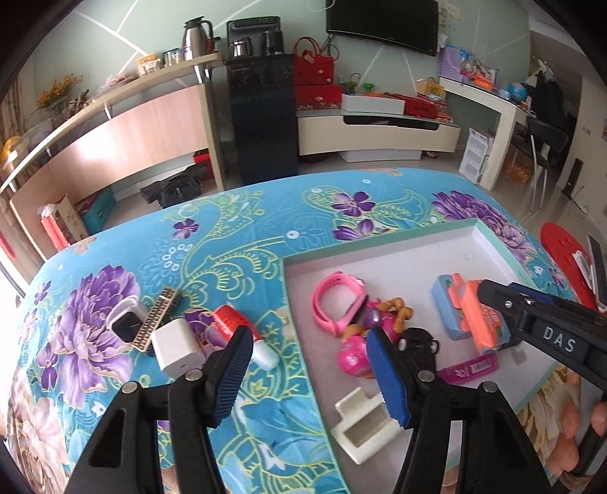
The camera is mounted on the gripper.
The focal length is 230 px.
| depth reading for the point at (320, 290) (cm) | 22 |
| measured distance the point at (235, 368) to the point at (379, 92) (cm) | 188 |
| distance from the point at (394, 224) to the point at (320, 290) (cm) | 16 |
